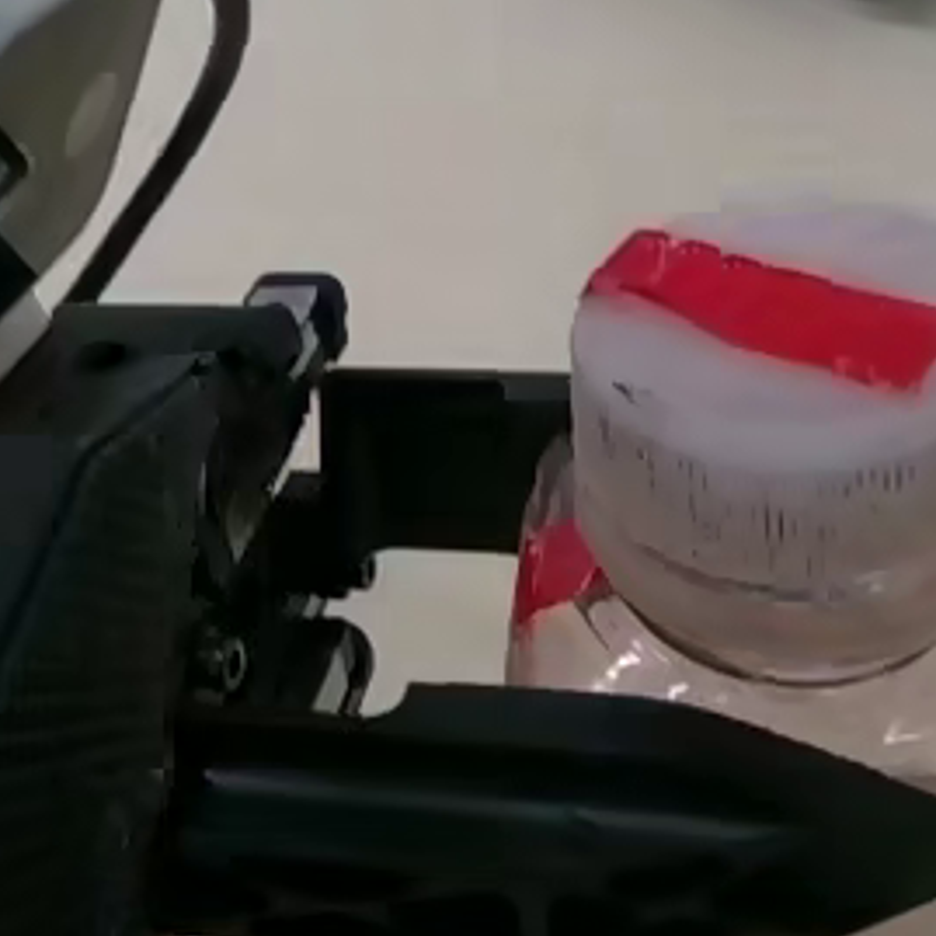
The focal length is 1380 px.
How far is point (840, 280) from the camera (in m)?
0.110
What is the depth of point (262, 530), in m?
0.163
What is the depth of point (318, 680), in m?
0.169
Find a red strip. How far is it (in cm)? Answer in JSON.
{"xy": [882, 339], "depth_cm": 10.5}
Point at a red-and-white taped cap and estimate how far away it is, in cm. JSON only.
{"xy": [795, 433], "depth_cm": 10.0}
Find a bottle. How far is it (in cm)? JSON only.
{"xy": [788, 530], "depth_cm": 10.2}
